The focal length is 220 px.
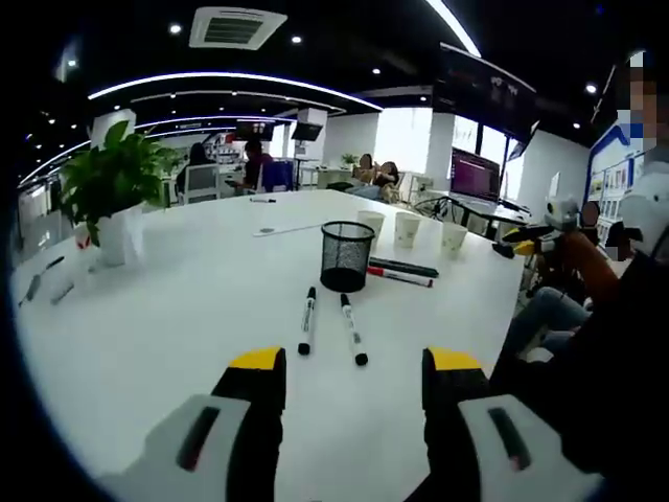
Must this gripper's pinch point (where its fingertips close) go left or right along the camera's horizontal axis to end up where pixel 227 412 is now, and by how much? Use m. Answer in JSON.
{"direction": "left", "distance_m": 0.038}

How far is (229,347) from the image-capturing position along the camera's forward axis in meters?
0.223

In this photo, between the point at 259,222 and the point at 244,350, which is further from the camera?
the point at 259,222

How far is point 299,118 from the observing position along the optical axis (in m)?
5.571

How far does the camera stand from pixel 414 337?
0.922 feet

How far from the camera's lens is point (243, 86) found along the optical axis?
3.571 meters

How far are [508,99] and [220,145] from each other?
6.396m

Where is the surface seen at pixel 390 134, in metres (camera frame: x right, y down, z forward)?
(1.043, -3.062, 5.006)

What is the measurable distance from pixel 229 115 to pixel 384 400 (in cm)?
735.7

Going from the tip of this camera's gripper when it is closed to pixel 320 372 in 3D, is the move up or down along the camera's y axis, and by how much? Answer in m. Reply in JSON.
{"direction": "down", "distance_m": 0.080}

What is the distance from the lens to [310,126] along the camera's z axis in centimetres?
329.9

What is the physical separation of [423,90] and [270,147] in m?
4.324

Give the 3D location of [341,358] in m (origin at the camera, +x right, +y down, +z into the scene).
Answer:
(-0.010, 0.122, 0.240)

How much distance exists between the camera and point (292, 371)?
0.696ft

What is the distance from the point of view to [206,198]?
2.189 metres

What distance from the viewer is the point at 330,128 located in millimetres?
5923

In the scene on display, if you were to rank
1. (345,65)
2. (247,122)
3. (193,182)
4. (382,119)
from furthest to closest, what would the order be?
(382,119), (345,65), (247,122), (193,182)

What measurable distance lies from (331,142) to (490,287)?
6572 millimetres

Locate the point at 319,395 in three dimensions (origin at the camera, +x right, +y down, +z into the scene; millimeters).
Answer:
(-31, 143, 189)

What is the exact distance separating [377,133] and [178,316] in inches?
238.15

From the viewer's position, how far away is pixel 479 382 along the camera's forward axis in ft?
0.229

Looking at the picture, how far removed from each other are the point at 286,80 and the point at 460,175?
413.9 centimetres

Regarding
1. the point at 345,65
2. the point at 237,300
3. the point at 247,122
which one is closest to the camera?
the point at 237,300

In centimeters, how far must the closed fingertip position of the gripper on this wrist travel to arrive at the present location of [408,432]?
13.5

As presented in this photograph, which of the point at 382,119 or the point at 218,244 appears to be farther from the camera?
the point at 382,119

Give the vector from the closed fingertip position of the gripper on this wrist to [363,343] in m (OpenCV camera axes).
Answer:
(0.020, 0.064, 0.141)

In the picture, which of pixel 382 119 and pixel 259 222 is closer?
pixel 259 222
